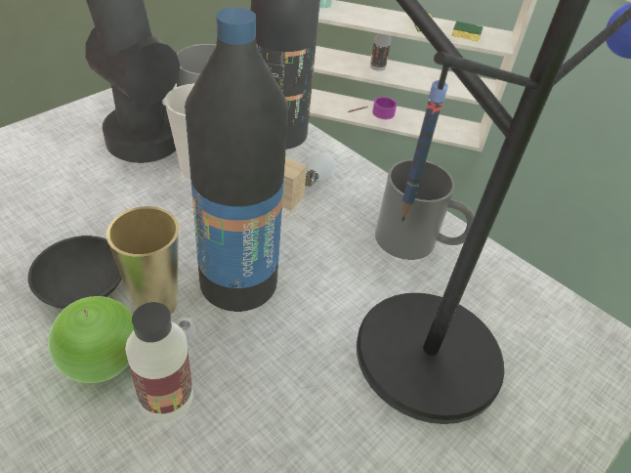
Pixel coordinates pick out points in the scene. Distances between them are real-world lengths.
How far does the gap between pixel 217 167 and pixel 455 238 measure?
0.326 m

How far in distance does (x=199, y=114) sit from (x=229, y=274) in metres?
0.180

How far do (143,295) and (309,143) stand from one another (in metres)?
0.379

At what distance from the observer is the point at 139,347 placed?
1.467 ft

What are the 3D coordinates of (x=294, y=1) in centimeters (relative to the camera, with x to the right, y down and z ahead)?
(-2.5, -28.1, 66.0)

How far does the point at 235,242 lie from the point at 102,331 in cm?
14.3

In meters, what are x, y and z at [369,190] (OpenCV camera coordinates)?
(0.074, -0.064, 0.769)

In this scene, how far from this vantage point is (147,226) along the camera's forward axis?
1.842 feet

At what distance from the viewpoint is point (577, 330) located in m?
0.633

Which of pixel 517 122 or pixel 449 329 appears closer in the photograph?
pixel 517 122

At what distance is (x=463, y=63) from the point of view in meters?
0.269

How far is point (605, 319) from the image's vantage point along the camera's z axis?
2.126 ft

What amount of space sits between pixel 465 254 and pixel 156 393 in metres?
0.286

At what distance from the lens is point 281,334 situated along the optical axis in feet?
1.944

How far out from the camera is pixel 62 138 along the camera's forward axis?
79.0 centimetres

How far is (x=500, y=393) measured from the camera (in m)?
0.569

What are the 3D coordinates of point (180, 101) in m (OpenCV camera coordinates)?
(-0.177, -0.176, 0.720)

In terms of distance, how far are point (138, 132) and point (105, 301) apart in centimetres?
31.3

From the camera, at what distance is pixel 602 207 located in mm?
1988
